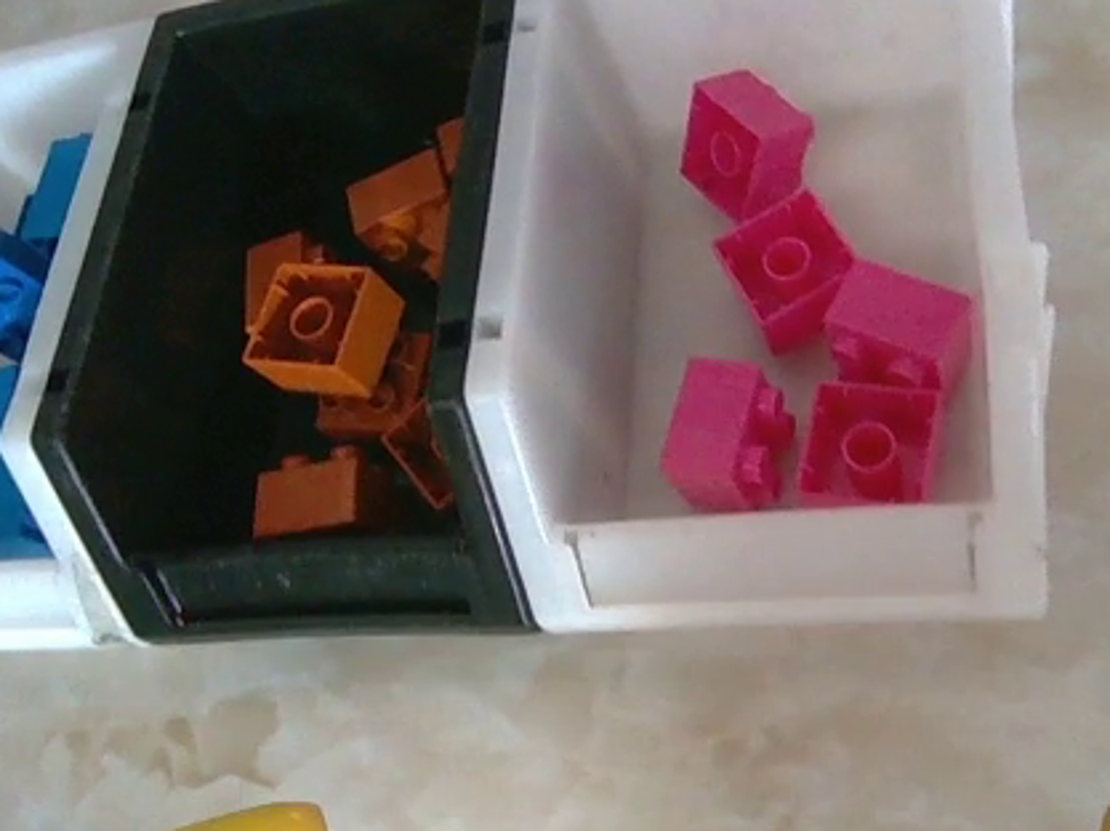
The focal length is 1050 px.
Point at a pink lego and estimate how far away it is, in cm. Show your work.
Location: (746, 131)
Opposite edges: (703, 193), (778, 96)
Span in pixels = √((778 - 703)² + (193 - 96)²) = 123 px
Physical span ≈ 3.6 cm
Depth = focal length · physical span / span in pixels = 1050 · 3.6 / 123 = 30.7 cm
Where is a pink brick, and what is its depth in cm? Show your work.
Location: (789, 257)
Opposite edges: (745, 299), (845, 243)
Span in pixels = √((845 - 745)² + (299 - 243)²) = 115 px
Physical span ≈ 3.1 cm
Depth = focal length · physical span / span in pixels = 1050 · 3.1 / 115 = 28.3 cm
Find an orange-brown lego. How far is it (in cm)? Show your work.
Location: (326, 323)
Opposite edges: (264, 304), (388, 353)
Span in pixels = √((388 - 264)² + (353 - 304)²) = 133 px
Physical span ≈ 3.9 cm
Depth = focal length · physical span / span in pixels = 1050 · 3.9 / 133 = 30.8 cm
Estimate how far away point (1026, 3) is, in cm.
32.6
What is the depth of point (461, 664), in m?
0.293
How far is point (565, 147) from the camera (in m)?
0.270
